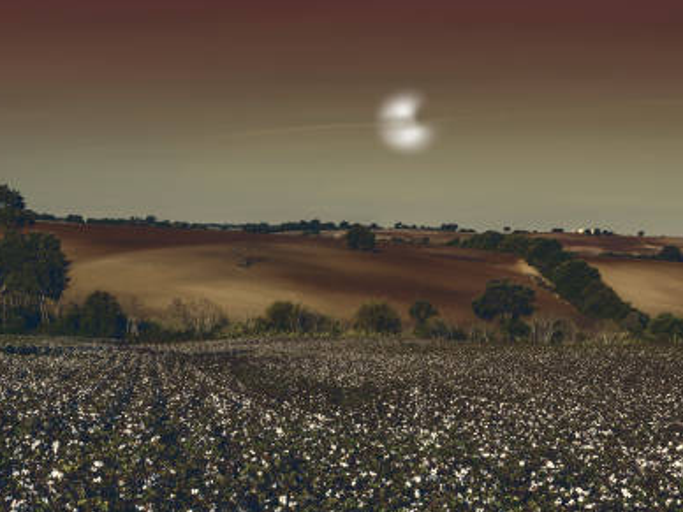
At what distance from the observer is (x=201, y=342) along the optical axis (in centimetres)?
6889

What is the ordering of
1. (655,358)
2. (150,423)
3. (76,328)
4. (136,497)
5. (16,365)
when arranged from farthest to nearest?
(76,328) → (655,358) → (16,365) → (150,423) → (136,497)

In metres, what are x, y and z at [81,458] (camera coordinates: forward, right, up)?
(15.81, -5.51, -4.30)

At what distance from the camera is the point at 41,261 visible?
5064cm

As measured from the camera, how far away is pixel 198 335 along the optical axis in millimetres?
77083

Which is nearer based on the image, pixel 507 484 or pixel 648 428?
pixel 507 484

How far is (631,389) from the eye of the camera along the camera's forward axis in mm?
32048

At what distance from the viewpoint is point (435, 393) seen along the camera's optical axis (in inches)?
1188

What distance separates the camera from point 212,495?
1401 centimetres

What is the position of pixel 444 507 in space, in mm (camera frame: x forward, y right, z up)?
(13490, 1759, -4360)

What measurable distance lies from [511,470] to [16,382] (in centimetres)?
1848

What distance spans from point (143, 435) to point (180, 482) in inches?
175

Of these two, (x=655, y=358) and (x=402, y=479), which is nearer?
(x=402, y=479)

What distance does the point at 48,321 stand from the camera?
76584 millimetres

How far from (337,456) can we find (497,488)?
397cm

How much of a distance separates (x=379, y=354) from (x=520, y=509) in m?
35.9

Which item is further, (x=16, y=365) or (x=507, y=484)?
(x=16, y=365)

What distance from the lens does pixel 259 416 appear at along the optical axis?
22.2 m

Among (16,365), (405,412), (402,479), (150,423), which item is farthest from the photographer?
(16,365)

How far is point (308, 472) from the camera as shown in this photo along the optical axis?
15.9m

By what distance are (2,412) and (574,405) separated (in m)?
18.6

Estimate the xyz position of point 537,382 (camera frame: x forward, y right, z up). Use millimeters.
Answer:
(34105, 8498, -5520)

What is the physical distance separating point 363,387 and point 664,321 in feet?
183
